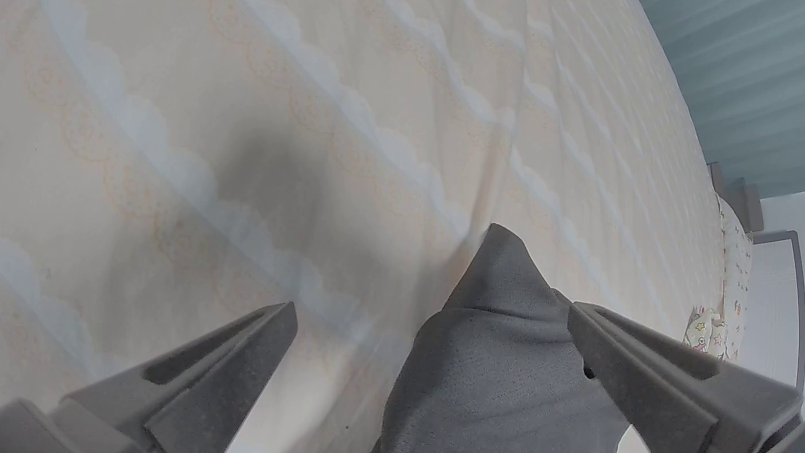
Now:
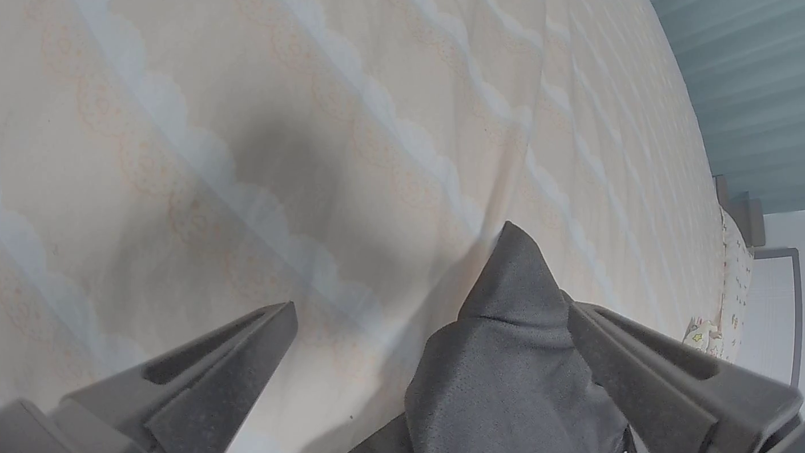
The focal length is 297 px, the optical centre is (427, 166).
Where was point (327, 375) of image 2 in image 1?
[319, 385]
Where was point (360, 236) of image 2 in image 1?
[344, 247]
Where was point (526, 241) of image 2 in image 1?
[513, 240]
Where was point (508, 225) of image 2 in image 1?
[494, 226]
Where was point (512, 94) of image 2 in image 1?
[494, 96]
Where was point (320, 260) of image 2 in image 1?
[305, 272]
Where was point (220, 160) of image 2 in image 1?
[202, 179]
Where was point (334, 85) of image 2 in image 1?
[311, 99]
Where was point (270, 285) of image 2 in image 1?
[258, 300]
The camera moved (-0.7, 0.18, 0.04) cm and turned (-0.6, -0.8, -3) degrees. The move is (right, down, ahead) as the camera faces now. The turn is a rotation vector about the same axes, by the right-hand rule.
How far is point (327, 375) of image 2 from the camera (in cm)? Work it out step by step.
Match in image 1: (319, 385)
Lens distortion: too large to triangulate
Depth by eye ≈ 10.4 cm
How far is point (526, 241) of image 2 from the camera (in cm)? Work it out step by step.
Match in image 1: (513, 240)
Lens distortion: small
Corrected for the turn = (513, 240) rotated by (0.6, 0.8, 3) degrees = (513, 242)
Disparity in x = 513 - 526 = -13 px
Pixels from centre = 513 - 427 = 86 px
Depth = (focal length × move right - pixels from centre × move ahead) / disparity = (297 × (-0.7) - 86 × 0.04) / (-13) = (-207.9 - 3.44) / (-13) = -211.34 / (-13) = 16.3 cm
